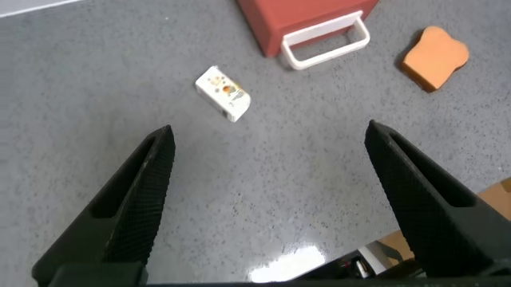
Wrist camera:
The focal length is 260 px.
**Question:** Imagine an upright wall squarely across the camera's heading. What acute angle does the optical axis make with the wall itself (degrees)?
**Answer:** about 16°

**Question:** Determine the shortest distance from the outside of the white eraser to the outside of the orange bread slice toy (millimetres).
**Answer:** about 286 mm

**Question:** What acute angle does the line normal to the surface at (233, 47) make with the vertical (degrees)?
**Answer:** about 0°

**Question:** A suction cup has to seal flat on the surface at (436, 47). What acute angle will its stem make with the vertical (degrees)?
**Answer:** about 1°

